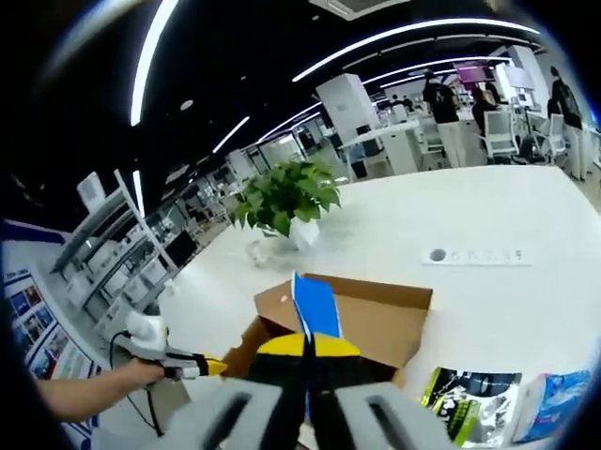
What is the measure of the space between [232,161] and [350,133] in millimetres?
3777

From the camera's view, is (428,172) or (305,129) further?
(305,129)

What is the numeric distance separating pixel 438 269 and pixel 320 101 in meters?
6.17

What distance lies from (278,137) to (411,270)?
6224 millimetres

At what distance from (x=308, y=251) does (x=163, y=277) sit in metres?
1.95

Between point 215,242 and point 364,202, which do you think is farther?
point 215,242

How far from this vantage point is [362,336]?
0.27 metres

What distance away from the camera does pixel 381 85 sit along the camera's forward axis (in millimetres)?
4402

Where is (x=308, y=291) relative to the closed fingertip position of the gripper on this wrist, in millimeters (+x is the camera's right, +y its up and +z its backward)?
(-12, 19, -15)

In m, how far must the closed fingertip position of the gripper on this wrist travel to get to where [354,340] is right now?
0.17

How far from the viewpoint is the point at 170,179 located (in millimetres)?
4680

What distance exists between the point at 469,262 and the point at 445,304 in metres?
0.12

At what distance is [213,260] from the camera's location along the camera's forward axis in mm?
1130

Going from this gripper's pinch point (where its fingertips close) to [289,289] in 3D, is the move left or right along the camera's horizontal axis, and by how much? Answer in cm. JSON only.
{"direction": "left", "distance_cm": 5.6}

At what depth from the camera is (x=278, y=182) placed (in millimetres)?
573

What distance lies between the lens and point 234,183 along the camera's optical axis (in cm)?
587.9

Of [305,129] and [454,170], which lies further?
[305,129]

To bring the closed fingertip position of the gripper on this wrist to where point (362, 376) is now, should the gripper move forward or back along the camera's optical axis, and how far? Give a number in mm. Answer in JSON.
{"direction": "back", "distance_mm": 60}

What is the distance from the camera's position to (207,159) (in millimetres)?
5373

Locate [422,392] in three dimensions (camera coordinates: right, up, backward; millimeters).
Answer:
(164, -220, -190)

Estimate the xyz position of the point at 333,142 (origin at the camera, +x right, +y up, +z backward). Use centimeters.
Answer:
(74.2, 299.0, -538.6)

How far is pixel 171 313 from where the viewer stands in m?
0.79

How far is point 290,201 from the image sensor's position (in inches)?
23.74

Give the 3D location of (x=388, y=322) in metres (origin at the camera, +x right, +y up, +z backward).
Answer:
(0.131, -0.133, -0.291)

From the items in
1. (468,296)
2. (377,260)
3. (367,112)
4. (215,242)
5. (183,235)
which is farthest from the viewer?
(367,112)

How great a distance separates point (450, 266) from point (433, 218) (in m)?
0.20

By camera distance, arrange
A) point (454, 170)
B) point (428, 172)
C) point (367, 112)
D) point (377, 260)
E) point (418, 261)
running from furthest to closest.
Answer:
point (367, 112), point (428, 172), point (454, 170), point (377, 260), point (418, 261)
